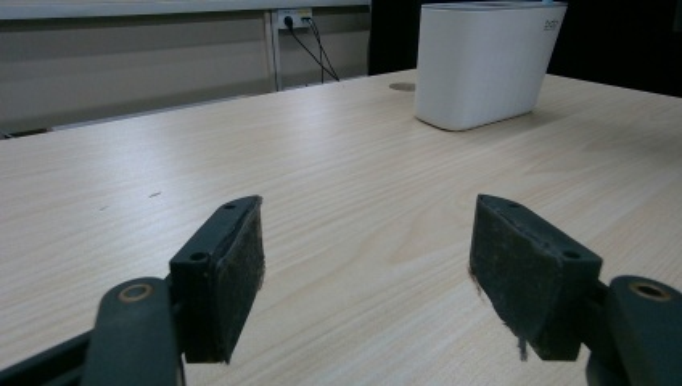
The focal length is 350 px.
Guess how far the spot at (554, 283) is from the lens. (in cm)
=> Depth: 6.8 centimetres.
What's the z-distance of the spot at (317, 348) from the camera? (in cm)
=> About 14.6 centimetres.
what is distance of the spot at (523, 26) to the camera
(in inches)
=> Looks like 12.5 inches.
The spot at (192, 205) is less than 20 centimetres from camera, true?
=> nope
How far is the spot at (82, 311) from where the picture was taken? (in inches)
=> It's 6.4 inches away.
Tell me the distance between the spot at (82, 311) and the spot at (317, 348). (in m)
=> Roughly 0.113 metres.
